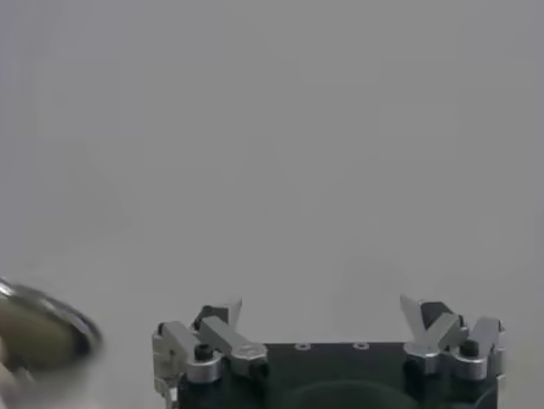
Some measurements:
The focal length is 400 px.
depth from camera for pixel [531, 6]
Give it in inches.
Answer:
19.9 in.
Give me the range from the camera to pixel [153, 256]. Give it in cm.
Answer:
56.8 cm.
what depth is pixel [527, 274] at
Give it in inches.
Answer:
21.4 in.
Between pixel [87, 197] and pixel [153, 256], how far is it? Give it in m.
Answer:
0.121 m.
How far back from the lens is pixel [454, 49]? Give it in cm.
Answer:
52.0 cm.
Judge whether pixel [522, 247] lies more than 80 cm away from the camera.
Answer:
No.
